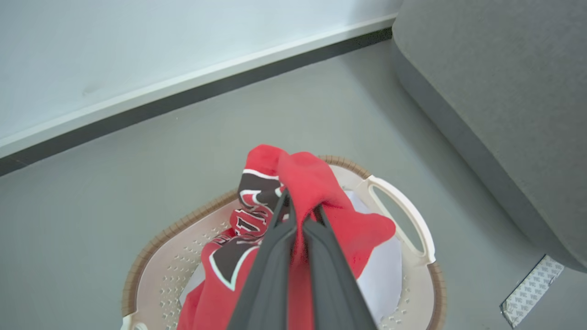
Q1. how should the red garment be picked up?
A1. pinch a fold of fabric and lift gently

Q2. Using depth, how far is the spot at (533, 93) from the basket at (157, 239), in centimeters? Digits only.
A2. 48.1

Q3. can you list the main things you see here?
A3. red clothing, a basket, a grey padded piece, a small patterned packet-like item, a gripper

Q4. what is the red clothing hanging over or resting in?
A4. a laundry basket

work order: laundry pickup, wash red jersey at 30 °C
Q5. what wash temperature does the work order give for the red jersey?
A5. the work order says to wash it at 30 °C.

